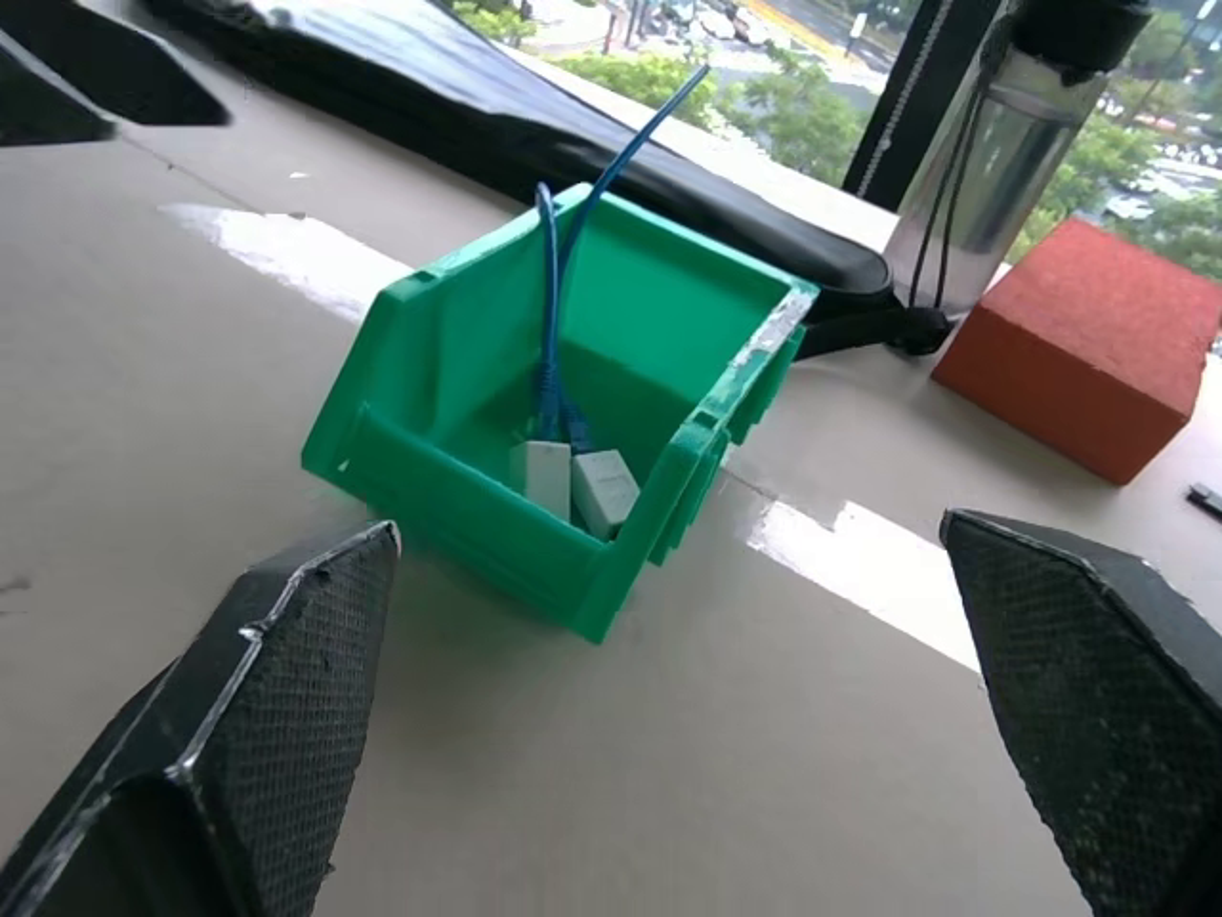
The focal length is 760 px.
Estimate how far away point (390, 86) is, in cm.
53.0
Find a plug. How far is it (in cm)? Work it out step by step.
Pixel: (604, 486)
Opposite edges: (577, 505), (631, 476)
Size in the image = √((631 - 577)² + (505 - 476)²) = 61 px
Actual size ≈ 2.3 cm
Distance = focal length × actual size / size in the image = 760 × 2.3 / 61 = 28.7 cm
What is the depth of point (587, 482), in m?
0.28
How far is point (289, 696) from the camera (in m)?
0.07
